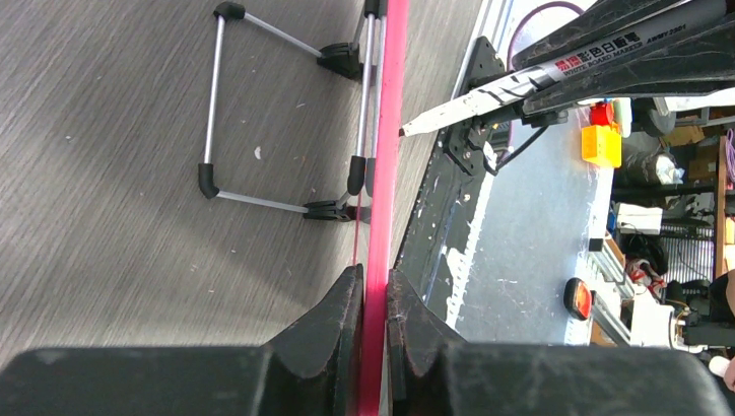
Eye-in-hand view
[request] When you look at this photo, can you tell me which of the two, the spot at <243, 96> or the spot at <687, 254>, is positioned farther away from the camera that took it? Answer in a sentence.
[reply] Comparing the spot at <243, 96> with the spot at <687, 254>, the object at greater depth is the spot at <687, 254>.
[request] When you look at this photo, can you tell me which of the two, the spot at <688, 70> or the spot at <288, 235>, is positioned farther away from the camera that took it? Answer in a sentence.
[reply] Comparing the spot at <688, 70> with the spot at <288, 235>, the object at greater depth is the spot at <288, 235>.
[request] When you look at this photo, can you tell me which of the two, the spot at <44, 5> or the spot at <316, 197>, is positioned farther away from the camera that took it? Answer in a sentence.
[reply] Comparing the spot at <44, 5> with the spot at <316, 197>, the object at greater depth is the spot at <316, 197>.
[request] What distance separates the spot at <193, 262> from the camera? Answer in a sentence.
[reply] The spot at <193, 262> has a depth from the camera of 320 mm.
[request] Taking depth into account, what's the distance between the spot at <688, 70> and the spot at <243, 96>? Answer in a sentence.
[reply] The real-world distance between the spot at <688, 70> and the spot at <243, 96> is approximately 303 mm.
